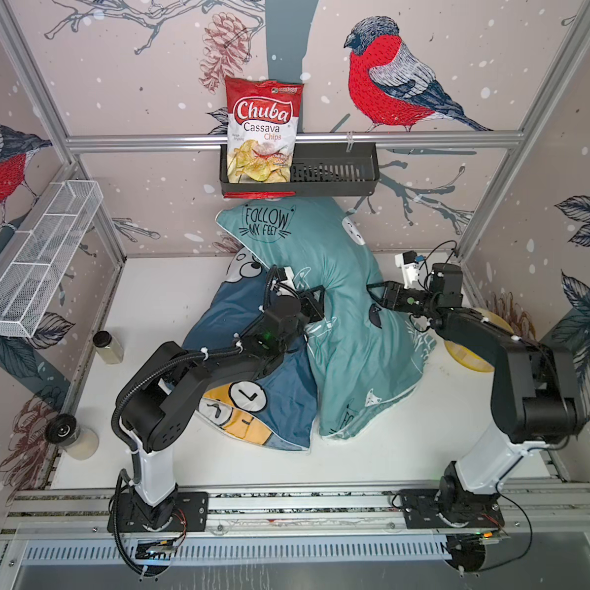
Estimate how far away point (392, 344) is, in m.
0.85
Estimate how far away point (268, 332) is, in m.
0.71
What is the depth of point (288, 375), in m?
0.84
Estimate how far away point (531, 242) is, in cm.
93.1
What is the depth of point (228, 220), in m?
0.90
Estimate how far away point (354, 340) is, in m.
0.81
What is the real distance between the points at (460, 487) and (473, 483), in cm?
3.1
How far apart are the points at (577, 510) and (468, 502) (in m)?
0.32
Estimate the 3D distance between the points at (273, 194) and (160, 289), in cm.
50.1
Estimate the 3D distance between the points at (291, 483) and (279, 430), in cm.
11.4
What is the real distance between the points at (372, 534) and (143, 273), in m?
0.98
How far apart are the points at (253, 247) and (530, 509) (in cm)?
83.0
